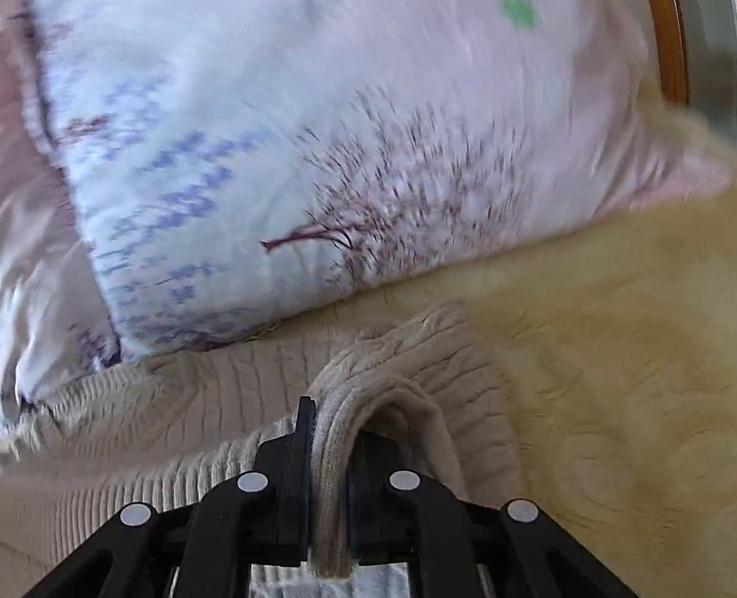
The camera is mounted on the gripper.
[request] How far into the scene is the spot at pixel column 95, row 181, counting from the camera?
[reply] about 18.4 cm
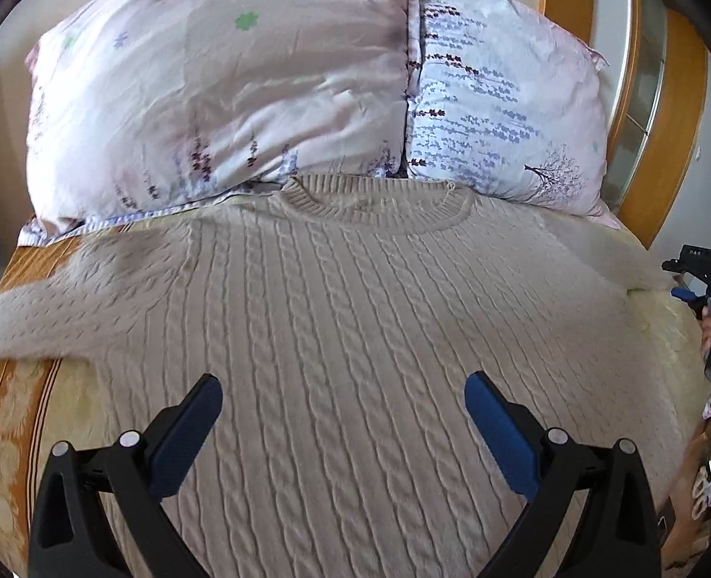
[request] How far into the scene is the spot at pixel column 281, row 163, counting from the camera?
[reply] about 27.9 cm
